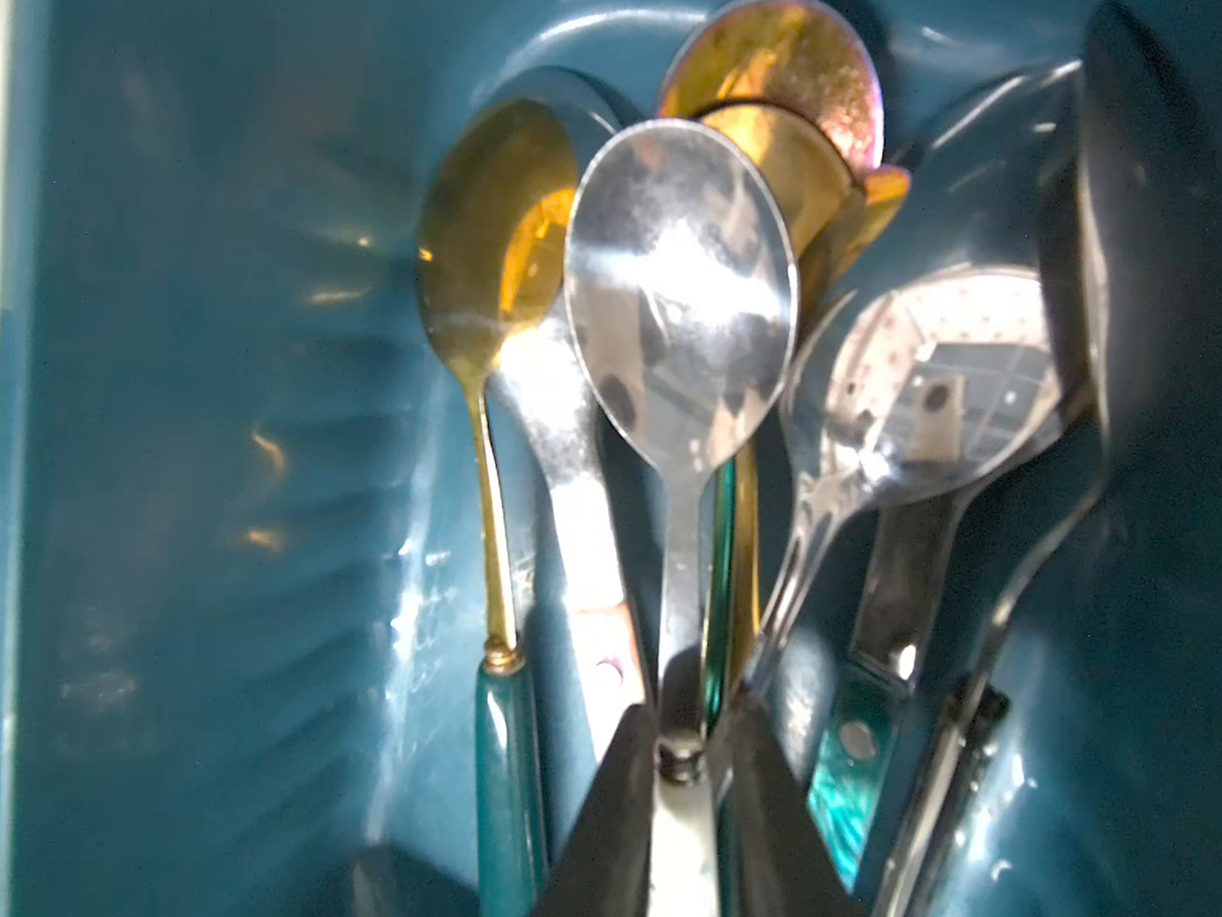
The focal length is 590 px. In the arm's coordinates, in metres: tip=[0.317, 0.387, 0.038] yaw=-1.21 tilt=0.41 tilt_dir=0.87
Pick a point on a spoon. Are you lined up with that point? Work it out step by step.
Spoon: at (679, 302)
Where the gripper would land: (676, 738)
Offset right in the image ≈ 0.001 m
Offset up in the image ≈ 0.064 m
Image right, in the arm's axes = (cos(yaw), sin(yaw)) = (cos(-1.21), sin(-1.21)) = (0.353, -0.936)
Image up, in the arm's axes = (-sin(yaw), cos(yaw)) = (0.936, 0.353)
Move = offset right × image right + offset up × image up = 0.001 × (0.353, -0.936) + 0.064 × (0.936, 0.353) = (0.060, 0.022) m
New position = tip + move = (0.317, 0.387) + (0.060, 0.022) = (0.377, 0.409) m
Distance to move = √(0.060² + 0.022²) = 0.064 m
Lined up (within 0.02 m)? 0.064 ≥ 0.02, so no
